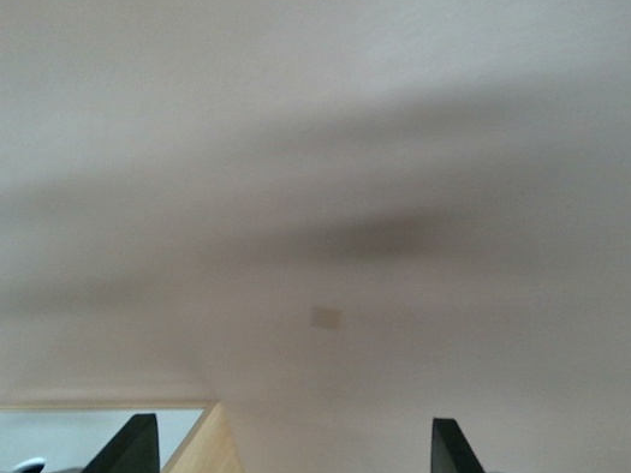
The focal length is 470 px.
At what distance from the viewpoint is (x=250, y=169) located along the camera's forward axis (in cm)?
42.3

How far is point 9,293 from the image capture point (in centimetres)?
54.9

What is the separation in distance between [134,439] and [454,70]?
13.00 inches

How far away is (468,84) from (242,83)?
18.4cm

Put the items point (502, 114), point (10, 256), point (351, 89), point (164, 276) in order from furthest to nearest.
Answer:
point (10, 256)
point (164, 276)
point (351, 89)
point (502, 114)

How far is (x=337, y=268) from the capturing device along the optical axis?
43.3 cm

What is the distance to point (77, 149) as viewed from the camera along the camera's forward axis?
0.46 m

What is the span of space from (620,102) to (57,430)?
25.74 inches

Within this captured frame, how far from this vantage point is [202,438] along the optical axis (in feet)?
1.58

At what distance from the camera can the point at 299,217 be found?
426 millimetres

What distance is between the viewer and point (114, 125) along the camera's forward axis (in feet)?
1.45

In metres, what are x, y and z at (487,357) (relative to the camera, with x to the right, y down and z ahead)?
(0.161, 0.113, 0.424)

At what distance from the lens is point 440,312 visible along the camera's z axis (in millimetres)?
422

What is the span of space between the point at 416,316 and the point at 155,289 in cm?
27.2

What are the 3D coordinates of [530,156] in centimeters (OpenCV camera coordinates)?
(16.9, -6.3, 36.0)

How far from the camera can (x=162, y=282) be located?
488mm

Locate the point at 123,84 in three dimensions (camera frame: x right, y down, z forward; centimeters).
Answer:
(-17.2, -13.6, 42.7)

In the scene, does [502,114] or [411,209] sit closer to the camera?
[502,114]

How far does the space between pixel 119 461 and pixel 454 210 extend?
32.7 cm

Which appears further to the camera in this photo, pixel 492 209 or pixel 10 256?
pixel 10 256

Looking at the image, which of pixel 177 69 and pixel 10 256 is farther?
pixel 10 256

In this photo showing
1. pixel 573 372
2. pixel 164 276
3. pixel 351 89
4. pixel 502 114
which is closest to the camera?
pixel 502 114

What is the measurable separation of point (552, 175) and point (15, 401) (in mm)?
690
